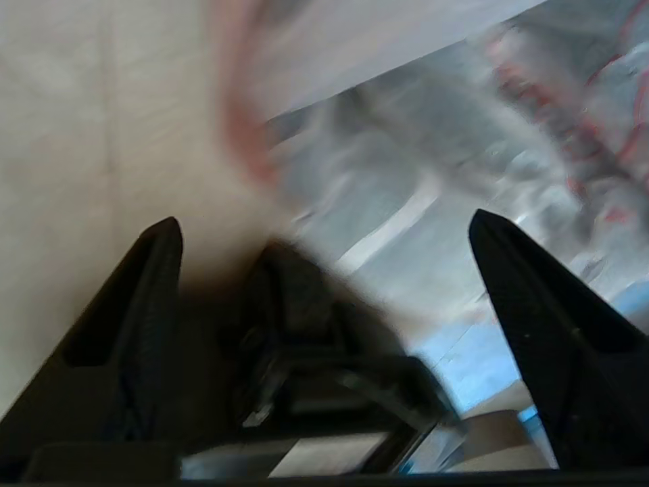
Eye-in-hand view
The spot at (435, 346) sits 89.4cm from the camera.
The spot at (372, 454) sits 39.8cm from the camera.
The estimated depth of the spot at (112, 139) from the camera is 39.1cm.
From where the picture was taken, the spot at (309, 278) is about 48.3cm away.
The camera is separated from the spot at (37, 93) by 34.3cm.
